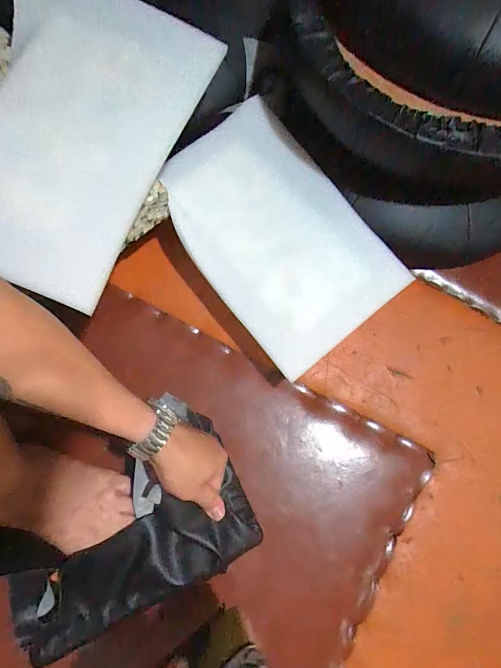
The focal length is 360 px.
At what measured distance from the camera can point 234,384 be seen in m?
0.554

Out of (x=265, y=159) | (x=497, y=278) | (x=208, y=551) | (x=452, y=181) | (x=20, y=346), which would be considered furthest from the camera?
(x=497, y=278)

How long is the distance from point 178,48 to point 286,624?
2.544ft

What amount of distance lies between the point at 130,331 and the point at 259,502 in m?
0.328

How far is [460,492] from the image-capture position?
1.687ft

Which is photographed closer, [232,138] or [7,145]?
[7,145]

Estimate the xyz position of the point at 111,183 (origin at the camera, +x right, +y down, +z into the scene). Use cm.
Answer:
(-16.8, -18.2, 43.4)

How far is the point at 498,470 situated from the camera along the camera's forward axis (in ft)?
1.716

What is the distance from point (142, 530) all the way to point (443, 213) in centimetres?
59.7

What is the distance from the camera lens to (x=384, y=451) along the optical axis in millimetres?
526

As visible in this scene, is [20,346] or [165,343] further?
[165,343]

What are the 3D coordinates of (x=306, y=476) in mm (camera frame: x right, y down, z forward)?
(80, 203, 512)

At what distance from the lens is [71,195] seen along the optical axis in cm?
45.0

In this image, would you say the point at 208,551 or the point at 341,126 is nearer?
the point at 208,551

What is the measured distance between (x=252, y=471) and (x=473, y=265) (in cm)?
49.8

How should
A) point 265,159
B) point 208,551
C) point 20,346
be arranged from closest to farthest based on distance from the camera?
point 20,346 → point 208,551 → point 265,159

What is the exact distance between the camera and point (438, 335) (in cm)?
56.7

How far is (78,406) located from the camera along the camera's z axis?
12.65 inches

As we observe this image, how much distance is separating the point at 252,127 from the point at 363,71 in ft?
0.553

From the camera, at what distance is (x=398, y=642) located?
463 mm

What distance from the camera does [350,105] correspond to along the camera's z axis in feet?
1.529

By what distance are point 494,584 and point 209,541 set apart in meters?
0.389

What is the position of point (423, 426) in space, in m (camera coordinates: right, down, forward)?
(0.258, 0.138, 0.536)
